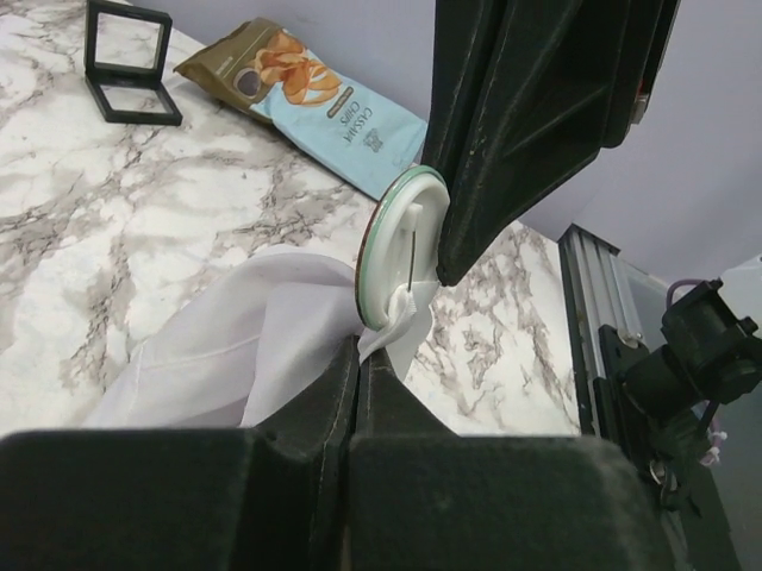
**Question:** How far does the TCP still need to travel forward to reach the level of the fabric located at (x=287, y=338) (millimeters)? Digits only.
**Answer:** 5

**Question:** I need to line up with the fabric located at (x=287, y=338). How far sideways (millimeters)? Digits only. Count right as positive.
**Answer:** -25

